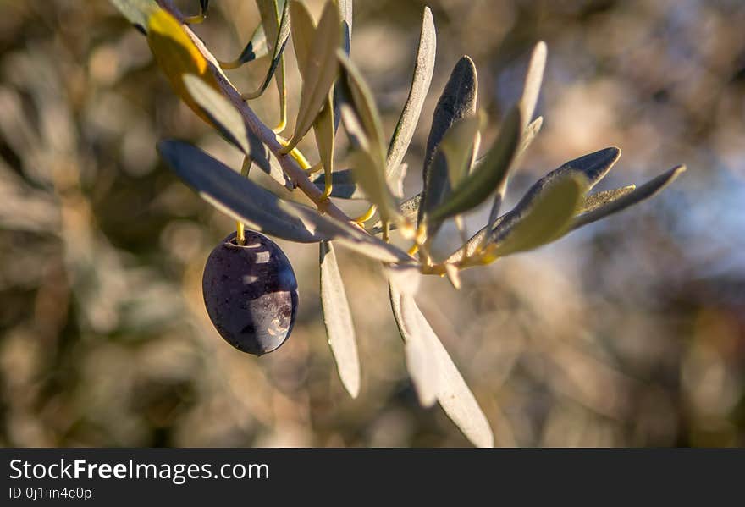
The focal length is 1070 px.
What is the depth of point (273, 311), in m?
0.213
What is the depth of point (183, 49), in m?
0.180
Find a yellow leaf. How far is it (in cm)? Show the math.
Location: (178, 56)
Endpoints: (154, 12), (211, 123)
Apparent size = √((211 − 154)² + (123 − 12)²) = 125 px
Real size ≈ 2.1 cm
Distance = focal length × real size ÷ apparent size = 1070 × 2.1 ÷ 125 = 18.0 cm
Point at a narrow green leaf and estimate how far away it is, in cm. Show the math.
Location: (267, 204)
Endpoints: (157, 148), (411, 262)
Apparent size = √((411 − 157)² + (262 − 148)²) = 278 px
Real size ≈ 4.4 cm
Distance = focal length × real size ÷ apparent size = 1070 × 4.4 ÷ 278 = 16.9 cm
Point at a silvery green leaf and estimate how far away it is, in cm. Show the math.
Location: (573, 166)
Endpoints: (448, 259), (617, 149)
Apparent size = √((617 − 448)² + (259 − 149)²) = 202 px
Real size ≈ 3.7 cm
Distance = focal length × real size ÷ apparent size = 1070 × 3.7 ÷ 202 = 19.6 cm
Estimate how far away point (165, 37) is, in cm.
17.8
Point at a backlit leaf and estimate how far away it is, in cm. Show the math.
Location: (415, 95)
Endpoints: (389, 174), (430, 10)
Apparent size = √((430 − 389)² + (174 − 10)²) = 169 px
Real size ≈ 3.3 cm
Distance = focal length × real size ÷ apparent size = 1070 × 3.3 ÷ 169 = 20.9 cm
